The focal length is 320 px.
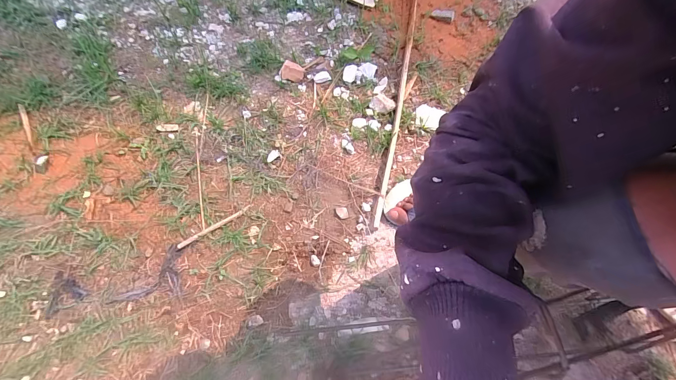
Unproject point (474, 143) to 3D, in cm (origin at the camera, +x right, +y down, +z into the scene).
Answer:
(9.9, -3.4, 22.9)

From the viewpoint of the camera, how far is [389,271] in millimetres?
603

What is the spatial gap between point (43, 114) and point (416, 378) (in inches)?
37.83

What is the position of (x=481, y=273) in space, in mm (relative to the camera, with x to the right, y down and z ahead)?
(79, 47, 176)

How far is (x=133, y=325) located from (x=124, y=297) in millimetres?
55

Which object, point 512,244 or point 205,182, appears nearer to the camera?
point 512,244

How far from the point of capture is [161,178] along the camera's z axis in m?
0.656

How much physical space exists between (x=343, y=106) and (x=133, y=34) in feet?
1.945

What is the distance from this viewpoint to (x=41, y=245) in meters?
0.592

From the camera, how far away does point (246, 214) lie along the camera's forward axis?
639 millimetres

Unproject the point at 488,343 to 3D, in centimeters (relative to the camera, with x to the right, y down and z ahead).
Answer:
(7.7, 7.9, 16.3)

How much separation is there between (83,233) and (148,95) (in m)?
0.342

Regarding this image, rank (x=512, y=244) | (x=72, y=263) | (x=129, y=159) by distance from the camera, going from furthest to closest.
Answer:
(x=129, y=159), (x=72, y=263), (x=512, y=244)

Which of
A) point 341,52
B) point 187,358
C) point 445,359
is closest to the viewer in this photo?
point 445,359

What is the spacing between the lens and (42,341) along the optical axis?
516 millimetres

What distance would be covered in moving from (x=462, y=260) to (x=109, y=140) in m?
0.805

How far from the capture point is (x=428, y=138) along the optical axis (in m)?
0.747

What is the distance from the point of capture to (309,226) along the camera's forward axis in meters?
0.647

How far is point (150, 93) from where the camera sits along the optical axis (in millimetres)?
754

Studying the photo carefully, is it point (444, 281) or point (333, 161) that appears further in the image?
point (333, 161)

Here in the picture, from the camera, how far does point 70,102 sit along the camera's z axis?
742mm

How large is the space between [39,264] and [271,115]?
20.77 inches

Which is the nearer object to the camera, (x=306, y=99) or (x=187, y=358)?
(x=187, y=358)
